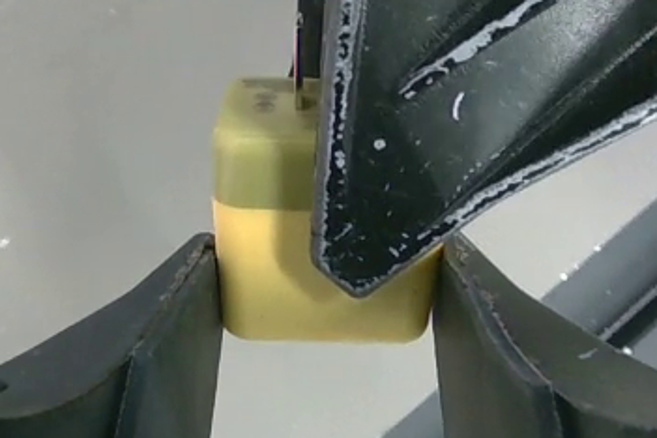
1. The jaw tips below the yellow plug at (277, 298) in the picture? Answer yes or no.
No
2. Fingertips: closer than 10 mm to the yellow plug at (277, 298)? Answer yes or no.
No
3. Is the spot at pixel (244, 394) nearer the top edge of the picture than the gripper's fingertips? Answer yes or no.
No
